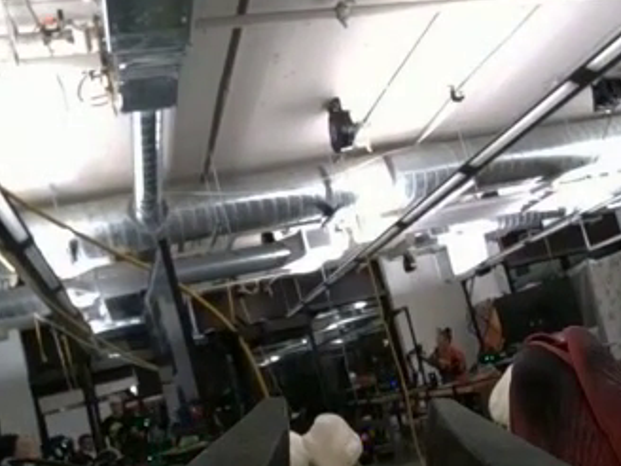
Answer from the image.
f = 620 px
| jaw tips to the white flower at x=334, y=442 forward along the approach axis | 264 mm. |
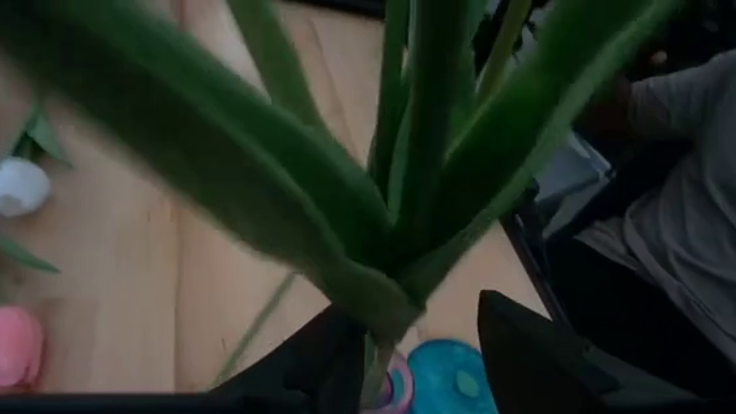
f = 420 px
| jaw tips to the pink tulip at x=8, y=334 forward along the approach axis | 111 mm. |
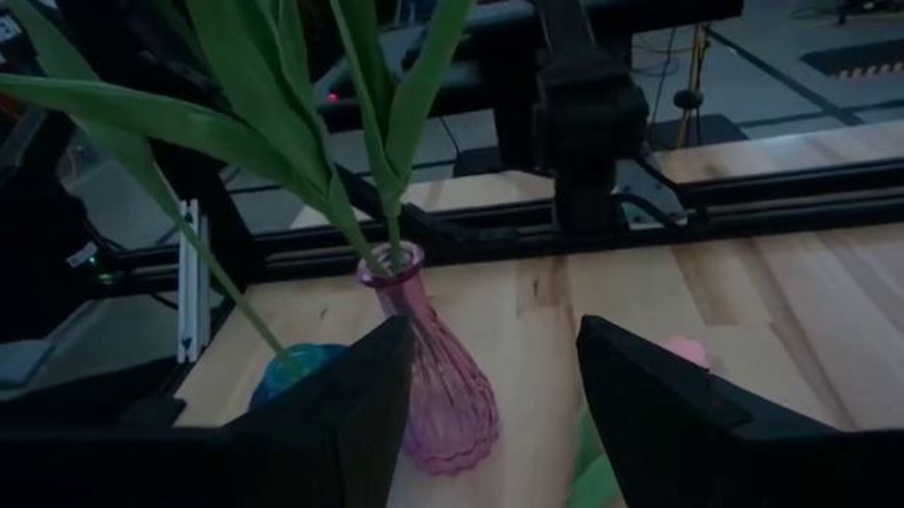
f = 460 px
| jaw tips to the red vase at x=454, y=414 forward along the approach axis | 118 mm. |
